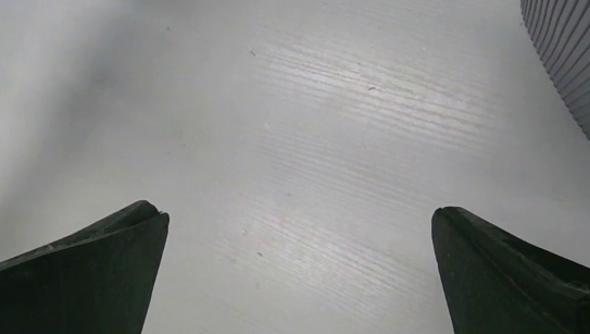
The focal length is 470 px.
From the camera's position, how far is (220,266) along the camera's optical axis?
41.1 cm

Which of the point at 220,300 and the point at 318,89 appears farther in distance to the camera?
the point at 220,300

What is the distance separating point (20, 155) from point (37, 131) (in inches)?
1.35

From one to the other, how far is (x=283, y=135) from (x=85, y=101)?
0.696 ft

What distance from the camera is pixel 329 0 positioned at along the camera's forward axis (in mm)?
375

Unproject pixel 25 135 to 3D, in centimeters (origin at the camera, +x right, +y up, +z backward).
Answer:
(-28.0, 3.3, -48.9)

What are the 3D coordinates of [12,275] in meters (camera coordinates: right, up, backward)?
(-0.051, -0.019, -0.085)

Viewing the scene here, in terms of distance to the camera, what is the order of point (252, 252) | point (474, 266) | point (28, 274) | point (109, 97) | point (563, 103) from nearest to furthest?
point (28, 274)
point (474, 266)
point (563, 103)
point (252, 252)
point (109, 97)

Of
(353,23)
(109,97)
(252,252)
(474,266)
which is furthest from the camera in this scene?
(109,97)

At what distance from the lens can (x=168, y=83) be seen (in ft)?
1.41

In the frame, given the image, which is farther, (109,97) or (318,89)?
(109,97)

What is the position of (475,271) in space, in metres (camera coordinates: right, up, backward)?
(0.043, -0.025, -0.112)

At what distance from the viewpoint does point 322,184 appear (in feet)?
1.24

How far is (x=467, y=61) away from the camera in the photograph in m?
0.34

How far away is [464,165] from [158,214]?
0.845ft

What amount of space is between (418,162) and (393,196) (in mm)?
32

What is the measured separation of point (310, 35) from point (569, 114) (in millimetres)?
202

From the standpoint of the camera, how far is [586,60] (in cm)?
21.2

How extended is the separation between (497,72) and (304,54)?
14.9 centimetres

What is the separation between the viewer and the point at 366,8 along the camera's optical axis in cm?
36.5

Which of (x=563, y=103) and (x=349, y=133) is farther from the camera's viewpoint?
(x=349, y=133)

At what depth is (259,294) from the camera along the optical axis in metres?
0.40

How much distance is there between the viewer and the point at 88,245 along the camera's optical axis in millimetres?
101
